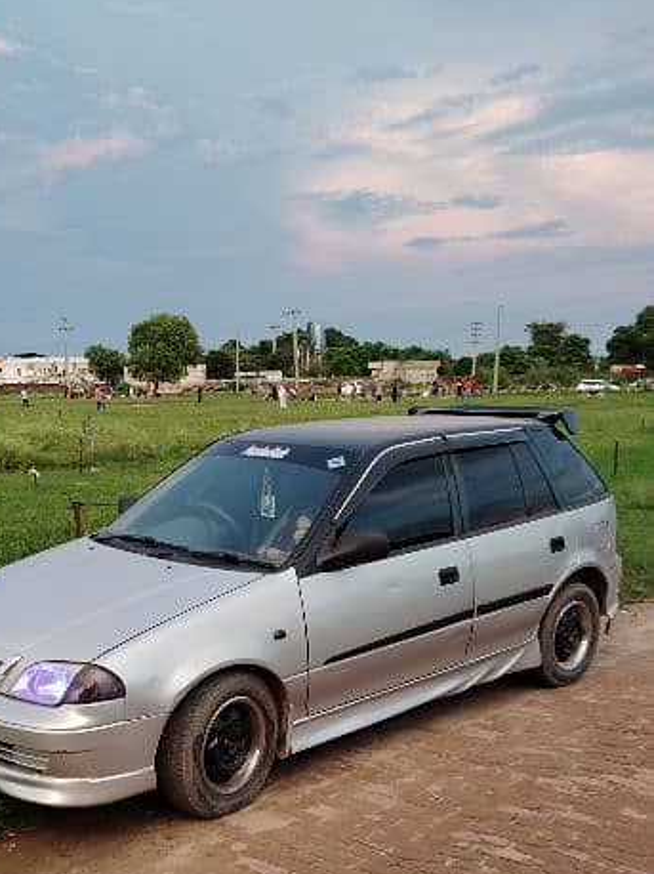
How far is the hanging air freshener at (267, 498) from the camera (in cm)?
478.9
